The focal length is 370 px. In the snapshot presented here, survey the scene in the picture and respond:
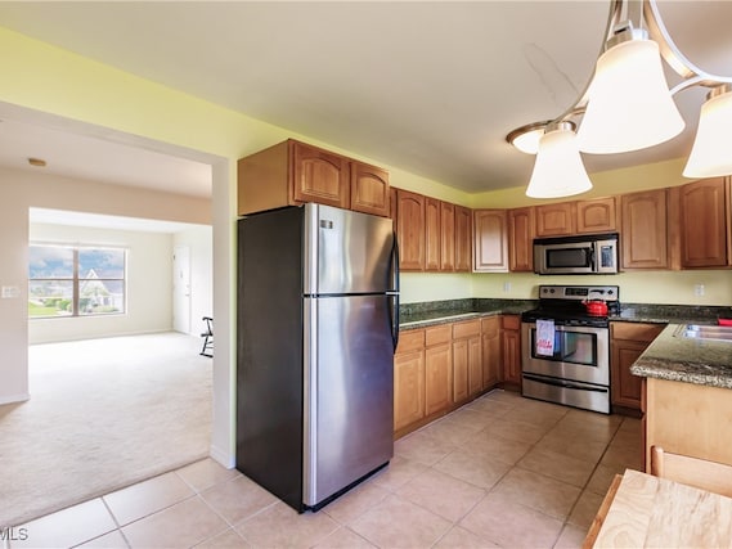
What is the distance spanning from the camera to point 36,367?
5210mm

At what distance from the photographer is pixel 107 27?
5.58 ft

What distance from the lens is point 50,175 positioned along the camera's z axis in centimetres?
415

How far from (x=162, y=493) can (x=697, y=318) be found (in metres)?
4.67

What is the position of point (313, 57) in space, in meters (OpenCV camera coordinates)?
(-0.29, -1.17, 1.97)

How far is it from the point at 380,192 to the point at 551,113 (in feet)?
4.42

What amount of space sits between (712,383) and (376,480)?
184 cm

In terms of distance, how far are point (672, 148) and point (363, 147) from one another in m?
2.79

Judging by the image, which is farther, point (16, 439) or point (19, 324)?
point (19, 324)

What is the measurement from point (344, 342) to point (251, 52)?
168cm

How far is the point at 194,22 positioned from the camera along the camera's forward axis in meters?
1.69

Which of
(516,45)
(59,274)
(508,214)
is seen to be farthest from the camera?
(59,274)

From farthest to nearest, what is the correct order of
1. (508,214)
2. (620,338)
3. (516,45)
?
1. (508,214)
2. (620,338)
3. (516,45)

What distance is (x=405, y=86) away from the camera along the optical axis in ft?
7.54

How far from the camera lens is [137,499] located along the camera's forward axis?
2.12m

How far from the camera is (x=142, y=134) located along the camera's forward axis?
214 cm

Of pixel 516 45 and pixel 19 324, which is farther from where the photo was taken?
pixel 19 324

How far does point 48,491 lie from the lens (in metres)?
2.17

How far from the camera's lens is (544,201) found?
14.9ft

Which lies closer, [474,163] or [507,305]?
[474,163]

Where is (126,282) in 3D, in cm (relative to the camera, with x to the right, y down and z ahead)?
(-548, 18, 816)

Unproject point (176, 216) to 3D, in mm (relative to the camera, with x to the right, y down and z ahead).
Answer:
(-2788, -850, 5285)

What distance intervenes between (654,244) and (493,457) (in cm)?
263
